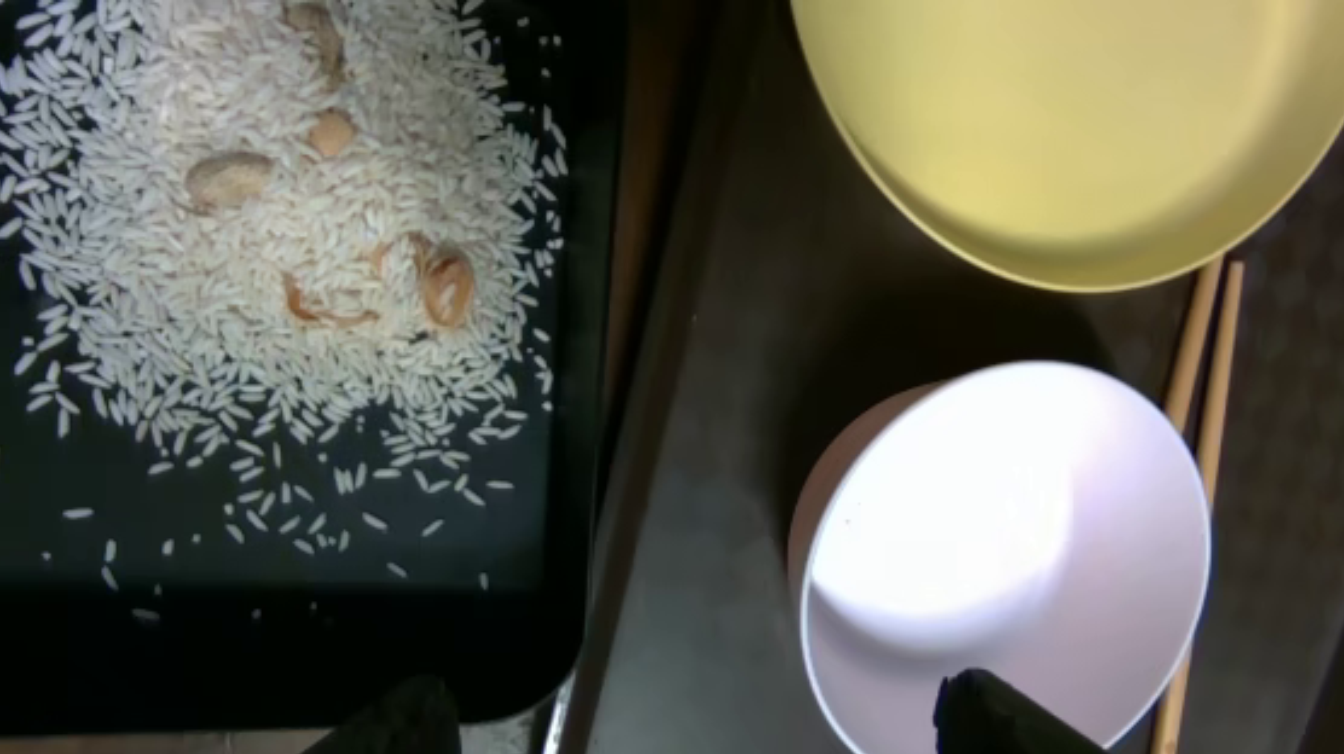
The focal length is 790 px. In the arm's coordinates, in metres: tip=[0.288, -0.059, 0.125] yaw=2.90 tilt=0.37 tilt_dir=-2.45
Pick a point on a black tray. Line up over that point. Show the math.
Black tray: pixel (39, 653)
Spot straight below the gripper: (593, 504)
Gap right in the image ≈ -0.135 m
Gap up in the image ≈ -0.036 m
Image right, in the arm's axes = (cos(yaw), sin(yaw)) = (cos(2.90), sin(2.90)) = (-0.971, 0.239)
Image up, in the arm's axes = (-sin(yaw), cos(yaw)) = (-0.239, -0.971)
Move = gap right · image right + gap up · image up = -0.135 · (-0.971, 0.239) + (-0.036) · (-0.239, -0.971) = (0.140, 0.003) m
New position = tip + move = (0.288, -0.059) + (0.140, 0.003) = (0.428, -0.056) m
Length of the move = √(0.140² + 0.003²) = 0.140 m
Lined up before the move (within 0.02 m)? 0.140 ≥ 0.02, so no
